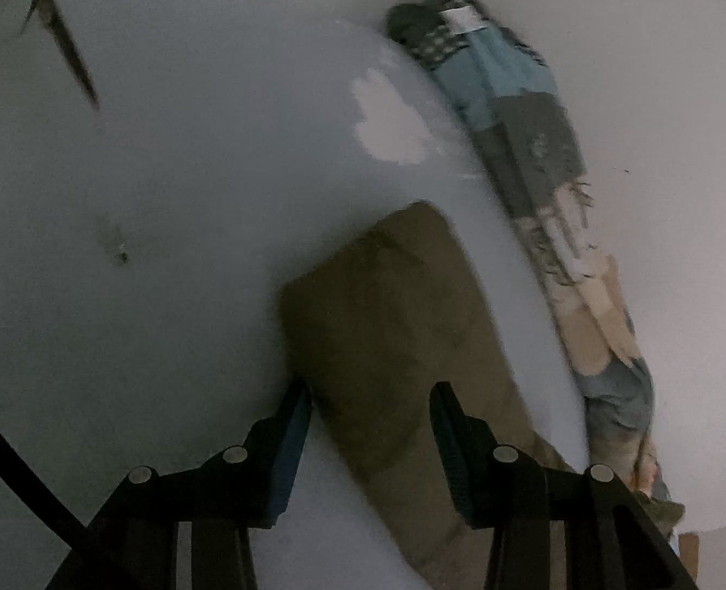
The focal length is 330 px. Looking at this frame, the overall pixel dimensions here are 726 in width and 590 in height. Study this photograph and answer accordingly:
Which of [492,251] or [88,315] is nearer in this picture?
[88,315]

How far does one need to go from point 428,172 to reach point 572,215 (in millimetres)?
306

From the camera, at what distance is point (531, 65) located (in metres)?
0.460

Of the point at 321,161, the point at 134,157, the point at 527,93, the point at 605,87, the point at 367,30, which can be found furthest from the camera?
the point at 605,87

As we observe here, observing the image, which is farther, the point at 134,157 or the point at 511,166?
the point at 511,166

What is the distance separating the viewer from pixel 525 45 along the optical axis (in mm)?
513

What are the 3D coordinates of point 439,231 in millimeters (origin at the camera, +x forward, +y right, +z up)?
(184, 43, 36)

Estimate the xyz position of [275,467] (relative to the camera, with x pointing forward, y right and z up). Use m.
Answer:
(0.070, -0.021, -0.041)

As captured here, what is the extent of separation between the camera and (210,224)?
0.109 meters

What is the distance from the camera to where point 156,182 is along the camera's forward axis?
97 millimetres

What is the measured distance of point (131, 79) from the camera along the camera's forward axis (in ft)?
0.310

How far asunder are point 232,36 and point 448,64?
1.180ft

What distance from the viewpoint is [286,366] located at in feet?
0.391

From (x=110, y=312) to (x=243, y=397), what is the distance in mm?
52

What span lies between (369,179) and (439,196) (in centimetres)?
9.2

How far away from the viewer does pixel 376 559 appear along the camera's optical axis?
0.109 meters

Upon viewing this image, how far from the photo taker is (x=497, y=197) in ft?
1.343
